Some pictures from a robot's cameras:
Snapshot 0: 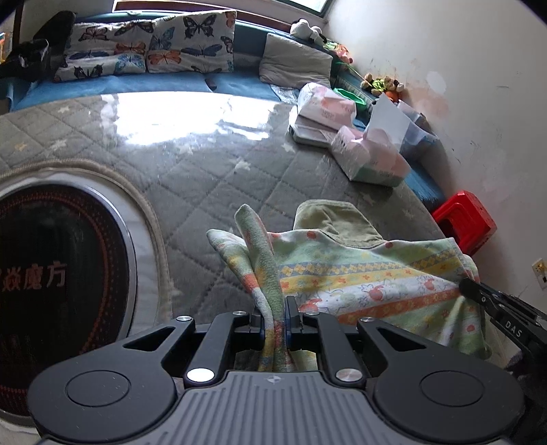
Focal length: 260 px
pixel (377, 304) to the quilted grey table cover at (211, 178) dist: 214 mm
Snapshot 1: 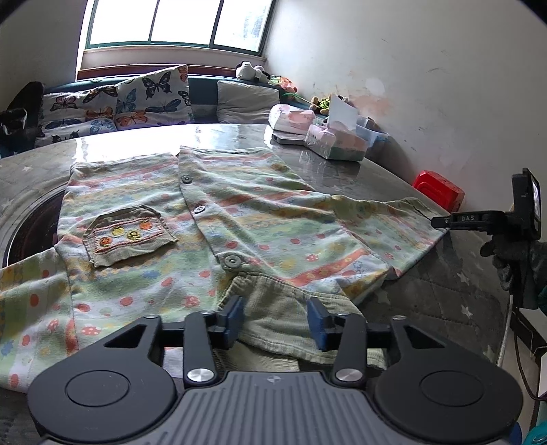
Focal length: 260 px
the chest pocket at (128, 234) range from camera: 206 mm
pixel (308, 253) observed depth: 235 mm
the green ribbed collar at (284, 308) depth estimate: 170 mm
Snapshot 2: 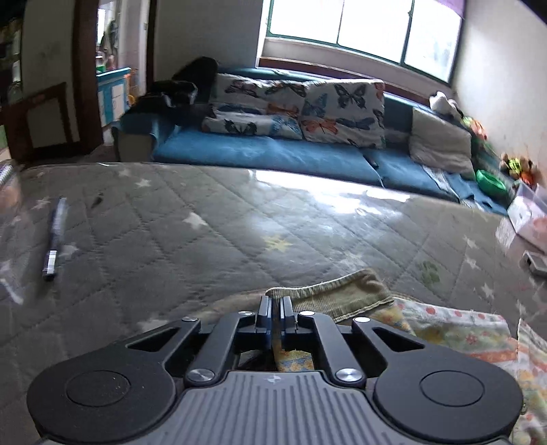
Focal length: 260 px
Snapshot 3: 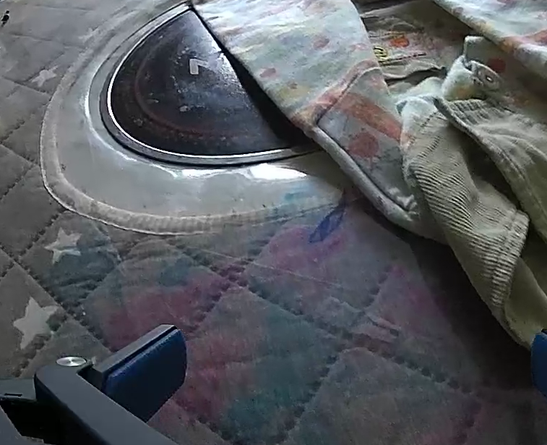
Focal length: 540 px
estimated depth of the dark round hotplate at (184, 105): 320 mm
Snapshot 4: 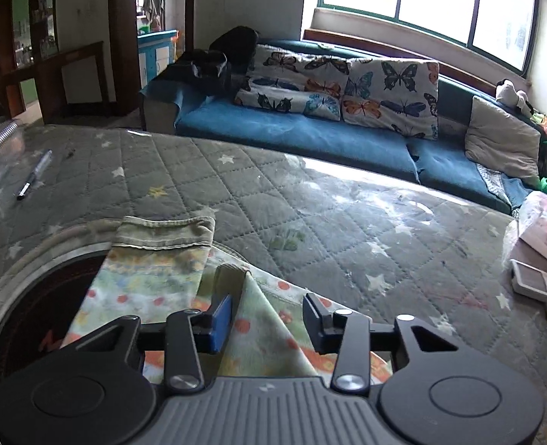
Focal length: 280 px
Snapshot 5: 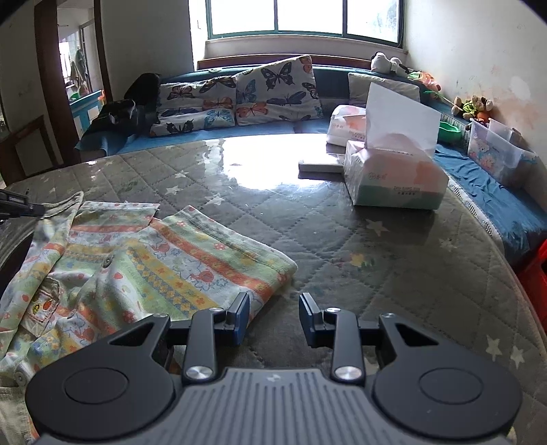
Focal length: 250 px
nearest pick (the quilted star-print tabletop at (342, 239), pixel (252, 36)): the quilted star-print tabletop at (342, 239)
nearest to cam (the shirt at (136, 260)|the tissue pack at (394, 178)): the shirt
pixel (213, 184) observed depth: 342 mm
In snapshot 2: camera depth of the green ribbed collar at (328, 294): 189 mm
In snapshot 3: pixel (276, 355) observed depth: 190 mm
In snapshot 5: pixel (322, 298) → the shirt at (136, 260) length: 178 mm
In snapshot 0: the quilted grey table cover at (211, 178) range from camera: 274 mm
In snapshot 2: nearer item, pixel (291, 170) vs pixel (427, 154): pixel (291, 170)
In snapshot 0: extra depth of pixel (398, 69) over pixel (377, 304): 1324 mm
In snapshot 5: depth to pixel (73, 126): 1916 mm
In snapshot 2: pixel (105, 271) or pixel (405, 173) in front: pixel (105, 271)
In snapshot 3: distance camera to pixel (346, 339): 188 mm
